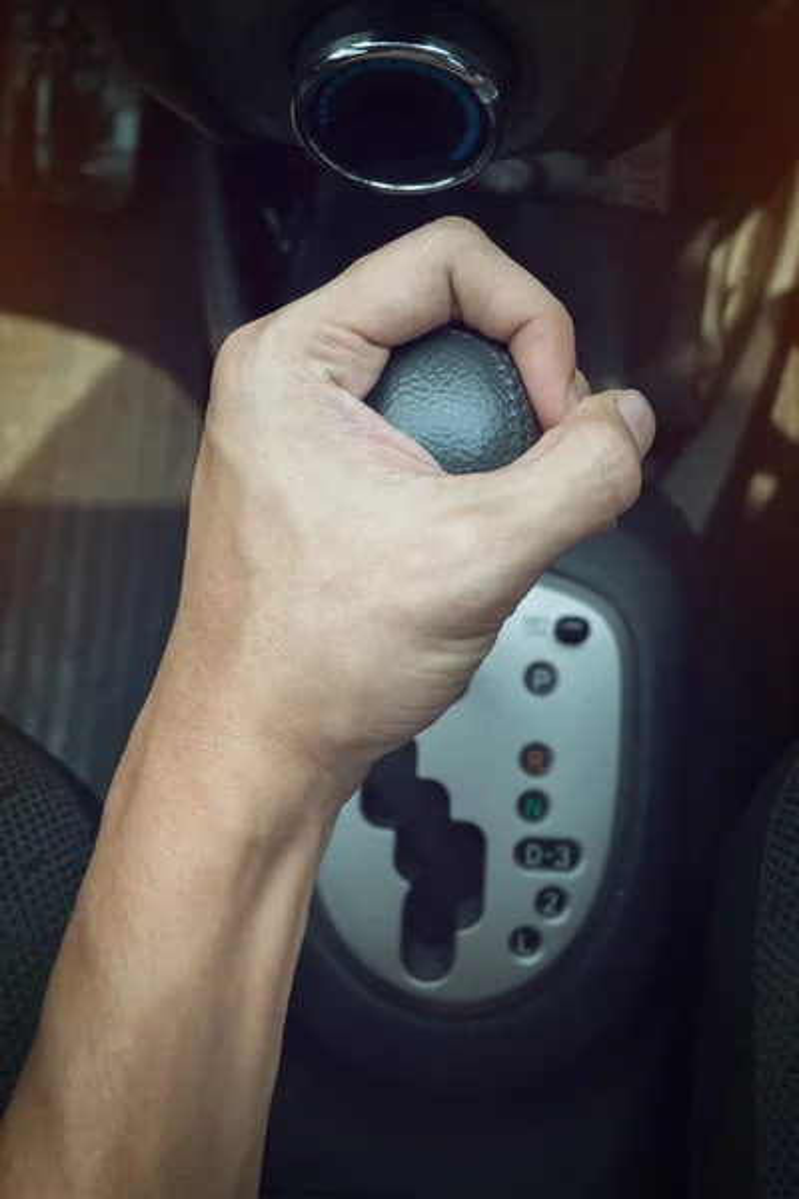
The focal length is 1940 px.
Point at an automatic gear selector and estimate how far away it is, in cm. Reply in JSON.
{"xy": [510, 794], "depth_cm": 63.7}
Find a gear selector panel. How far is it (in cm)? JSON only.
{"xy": [492, 814], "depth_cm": 63.7}
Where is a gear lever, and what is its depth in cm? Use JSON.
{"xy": [458, 400], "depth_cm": 49.2}
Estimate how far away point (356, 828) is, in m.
0.630
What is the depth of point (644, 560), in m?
0.670
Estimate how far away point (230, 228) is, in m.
0.727
